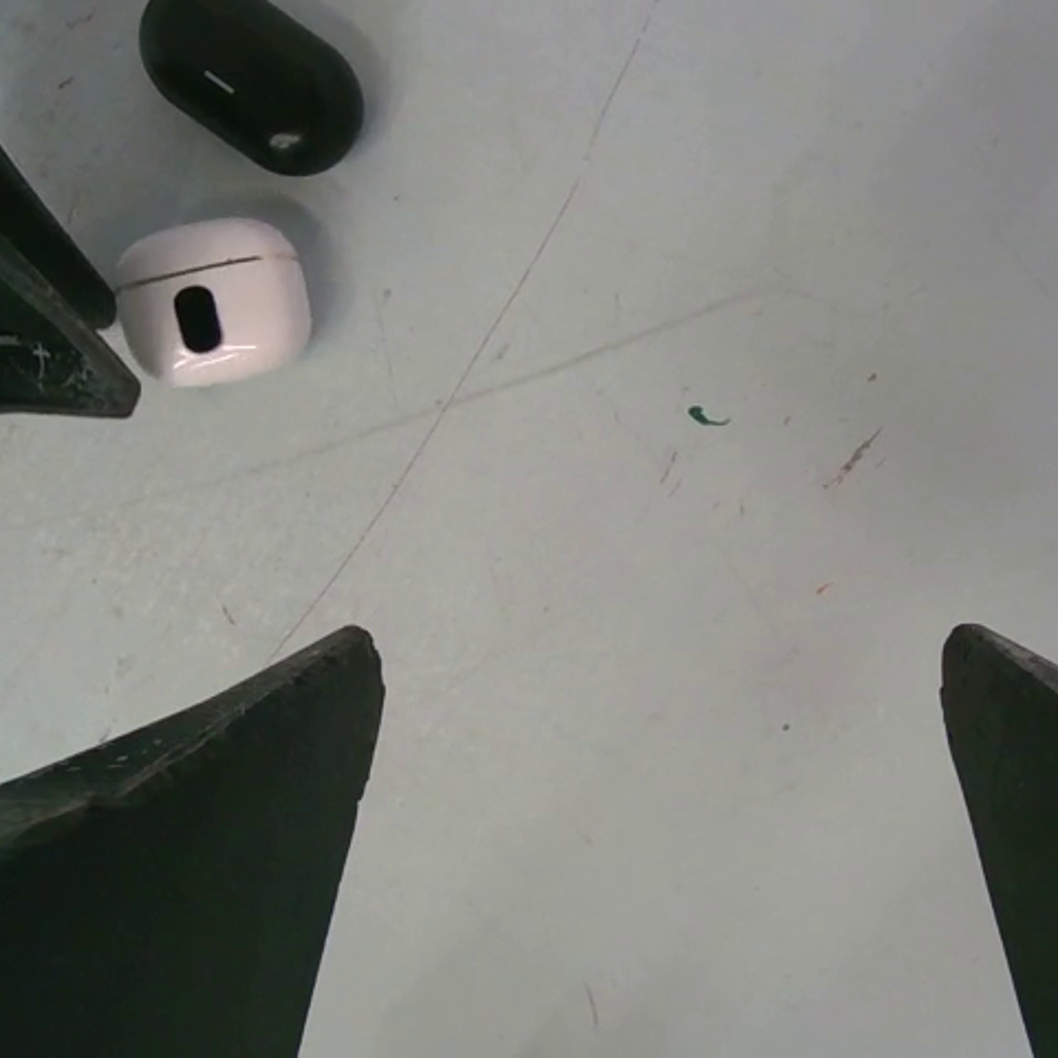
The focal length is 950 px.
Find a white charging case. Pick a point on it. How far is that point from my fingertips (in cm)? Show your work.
Where the fingertips would meet: pixel (655, 645), depth: about 14.9 cm
White charging case: pixel (214, 287), depth: about 27.1 cm
Forward = object depth - fingertip depth = 27.1 - 14.9 = 12.2 cm
Right of the fingertips: about -12.7 cm
Down from the fingertips: about -8.8 cm
Total distance = sqrt(forward^2 + right^2 + down^2) = sqrt(12.2^2 + (-12.7)^2 + (-8.8)^2) = 19.7 cm
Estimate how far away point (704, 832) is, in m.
0.295
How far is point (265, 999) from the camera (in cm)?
10.6
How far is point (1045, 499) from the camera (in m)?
0.285
